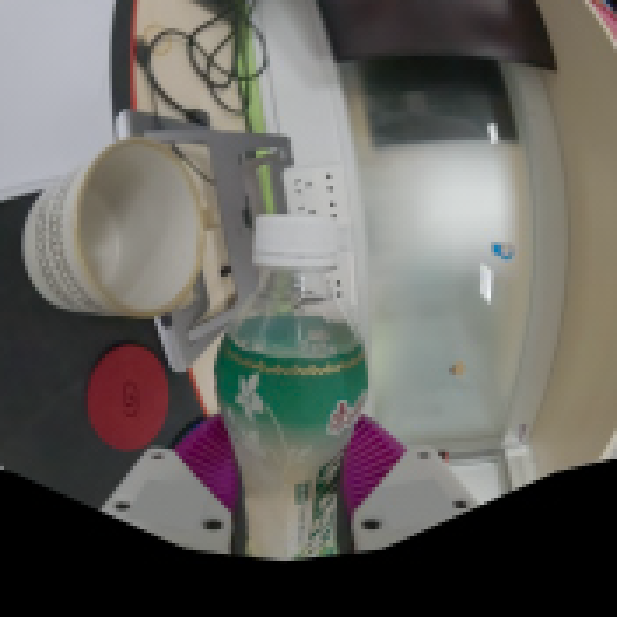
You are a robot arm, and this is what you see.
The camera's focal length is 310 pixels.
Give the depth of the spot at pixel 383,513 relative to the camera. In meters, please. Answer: ~0.071 m
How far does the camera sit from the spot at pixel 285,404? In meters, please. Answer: ~0.091 m
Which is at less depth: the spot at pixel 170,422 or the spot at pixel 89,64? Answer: the spot at pixel 89,64
